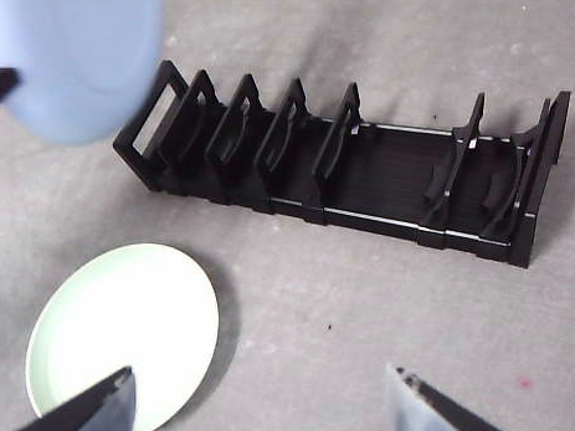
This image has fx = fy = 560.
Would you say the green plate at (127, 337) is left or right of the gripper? Left.
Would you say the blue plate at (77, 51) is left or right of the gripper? Left.
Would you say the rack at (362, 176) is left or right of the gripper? Right.
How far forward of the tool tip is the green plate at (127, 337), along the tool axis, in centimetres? 37.2 cm.
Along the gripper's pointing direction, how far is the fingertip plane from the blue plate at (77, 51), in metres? 0.280 m.
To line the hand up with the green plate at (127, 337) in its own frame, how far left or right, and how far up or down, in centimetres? Left 14.0 cm / down 18.4 cm.
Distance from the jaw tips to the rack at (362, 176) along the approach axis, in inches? 16.5 in.
